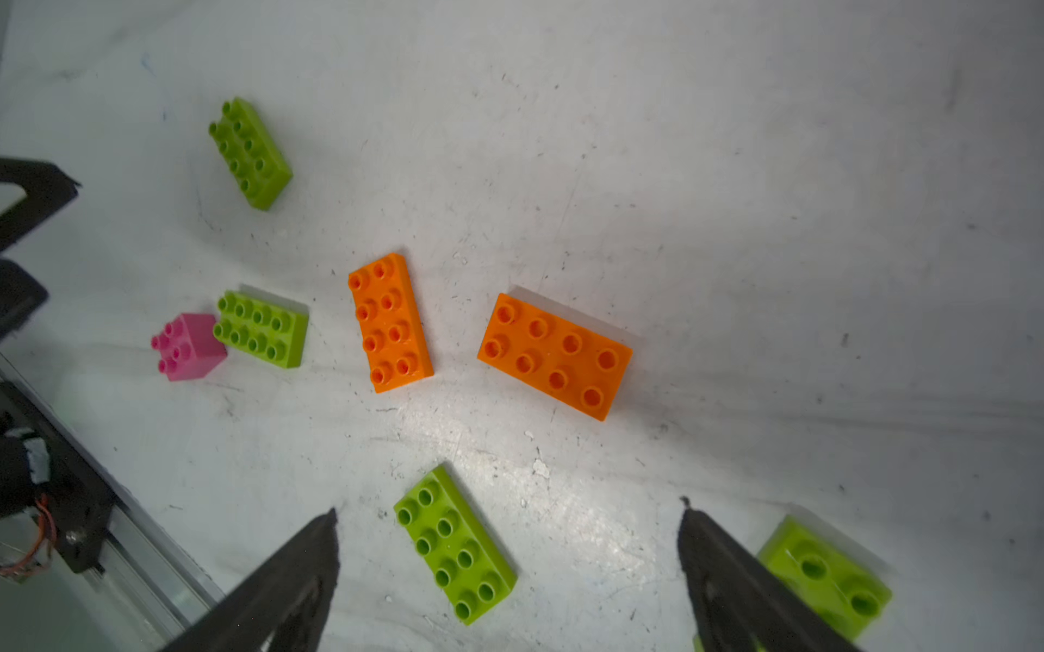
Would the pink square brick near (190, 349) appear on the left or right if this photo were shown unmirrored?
left

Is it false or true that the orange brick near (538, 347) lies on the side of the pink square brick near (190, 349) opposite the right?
false

